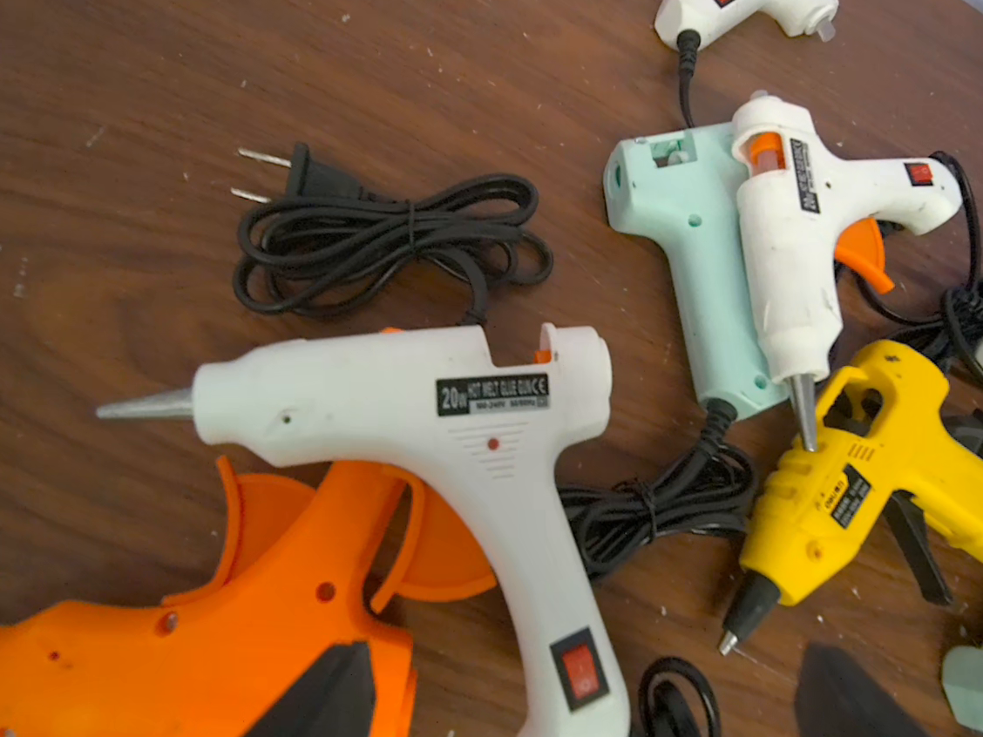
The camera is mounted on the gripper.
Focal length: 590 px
How far does the arm still need to advance before the fingertips are even with the white glue gun at pixel [408, 401], in centimetres? Leave out the unit. Answer: 5.8
What move in the plane perpendicular to the gripper's axis makes the tool tip face the white glue gun at pixel [408, 401] head-on, in centimetres? Answer: 4.1 to the left, 0.6 up
Which direction, left or right, aligns the end effector with the orange trigger at pixel [861, 248]? Answer: right
In this picture, the yellow glue gun at pixel [890, 466] is left of the gripper or right? Answer: right
